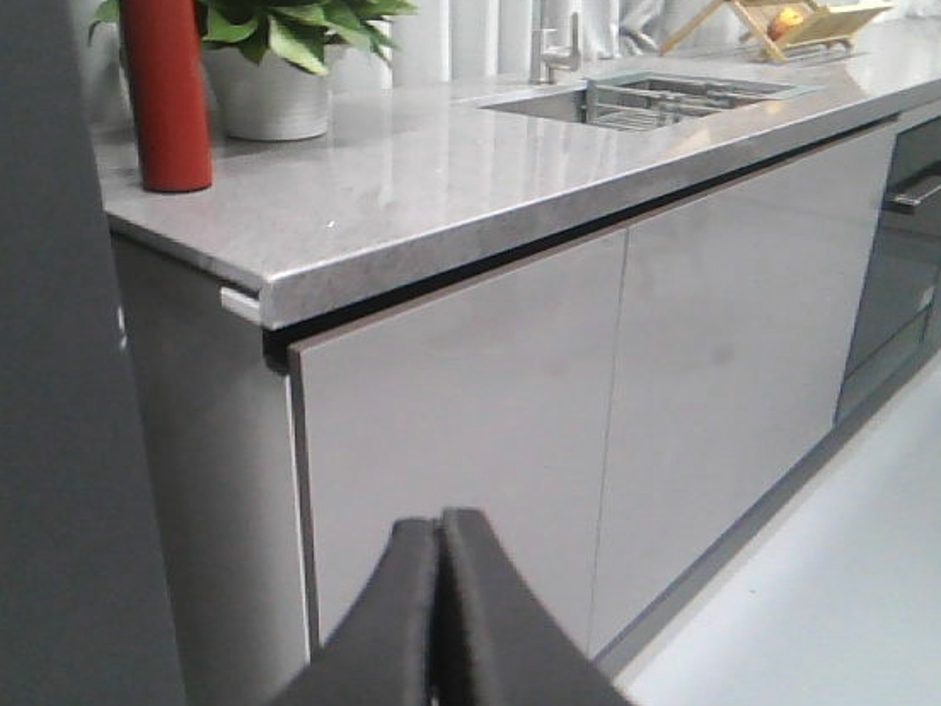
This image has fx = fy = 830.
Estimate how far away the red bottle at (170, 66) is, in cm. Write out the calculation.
Actual span ≈ 7.0 cm
Edge pixels: (126, 73), (200, 63)
Apparent span = √((200 - 126)² + (73 - 63)²) = 75 px
Depth = focal length × actual span / apparent span = 830 × 7.0 / 75 = 77.5 cm
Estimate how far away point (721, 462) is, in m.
1.508
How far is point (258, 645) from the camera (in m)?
0.877
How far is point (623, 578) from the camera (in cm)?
132.1
